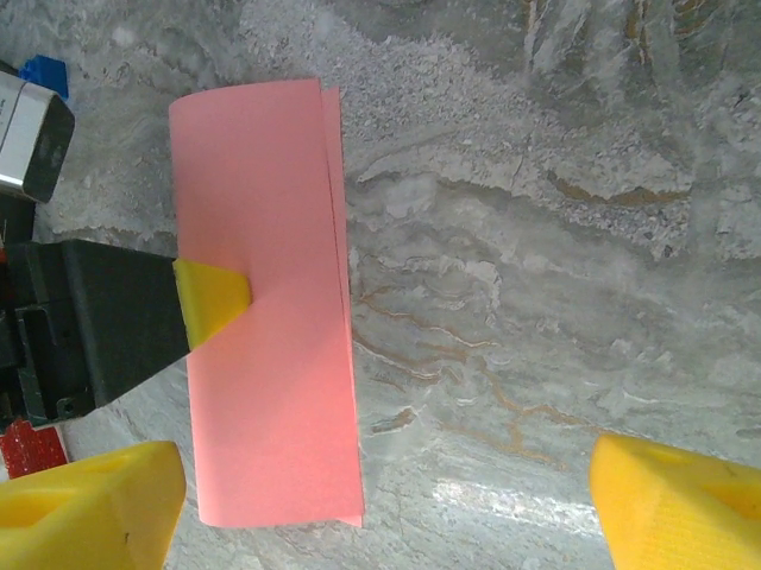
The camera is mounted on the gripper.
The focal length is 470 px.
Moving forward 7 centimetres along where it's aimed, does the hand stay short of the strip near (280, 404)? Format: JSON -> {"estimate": true}
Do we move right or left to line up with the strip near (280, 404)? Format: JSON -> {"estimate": "left"}
